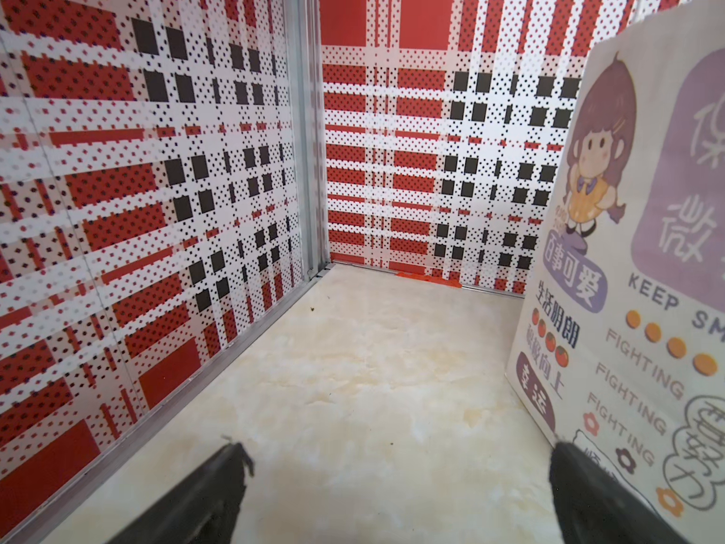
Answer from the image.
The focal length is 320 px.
How far is the bag located at (703, 294) in front of your fingers, counting only the direction they point? 5.3 centimetres
Camera view: the bag located at (703, 294) left or right of the gripper? right
